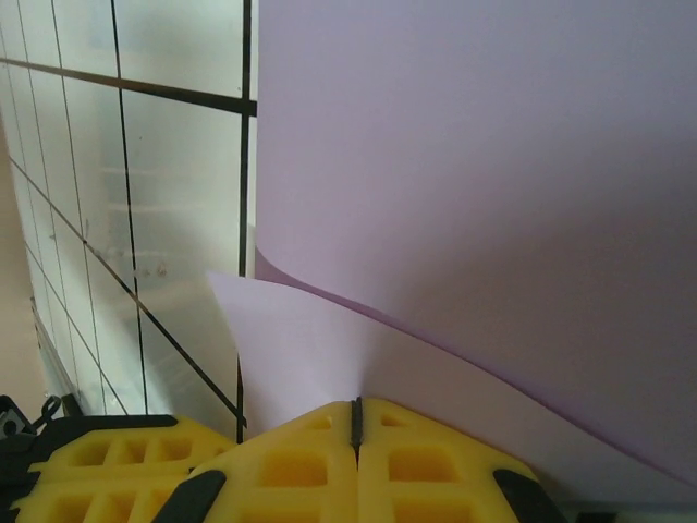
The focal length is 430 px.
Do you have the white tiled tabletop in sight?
yes

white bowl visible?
no

